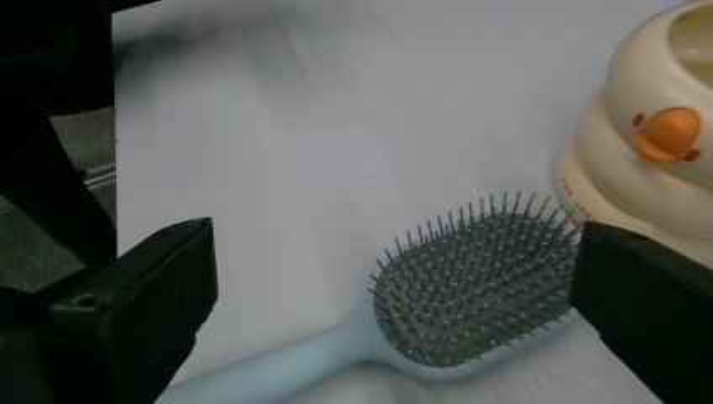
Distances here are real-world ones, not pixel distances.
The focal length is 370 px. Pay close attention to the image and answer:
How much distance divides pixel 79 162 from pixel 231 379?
139.7 centimetres

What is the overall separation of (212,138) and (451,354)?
22.7 cm

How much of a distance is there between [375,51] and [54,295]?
451mm

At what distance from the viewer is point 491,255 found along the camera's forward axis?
18.4 centimetres

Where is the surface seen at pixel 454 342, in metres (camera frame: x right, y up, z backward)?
(0.045, -0.064, -0.165)

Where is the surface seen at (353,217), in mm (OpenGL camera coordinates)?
(-1, -10, -234)

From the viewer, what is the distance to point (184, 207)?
250 mm

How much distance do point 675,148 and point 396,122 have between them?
170 millimetres

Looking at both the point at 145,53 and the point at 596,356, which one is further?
the point at 145,53

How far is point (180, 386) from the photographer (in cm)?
18.6

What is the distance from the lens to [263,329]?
0.200m

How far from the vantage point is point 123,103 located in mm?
315

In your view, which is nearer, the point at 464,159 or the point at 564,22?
the point at 464,159

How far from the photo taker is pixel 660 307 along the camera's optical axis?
6.2 cm

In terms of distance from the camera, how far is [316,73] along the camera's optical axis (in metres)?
0.315

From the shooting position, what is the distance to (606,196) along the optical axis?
18.4 centimetres

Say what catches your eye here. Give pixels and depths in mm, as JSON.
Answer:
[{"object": "hairbrush", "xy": [454, 303], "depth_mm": 173}, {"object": "holder", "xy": [656, 159], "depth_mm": 144}]

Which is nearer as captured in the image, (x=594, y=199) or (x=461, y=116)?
(x=594, y=199)
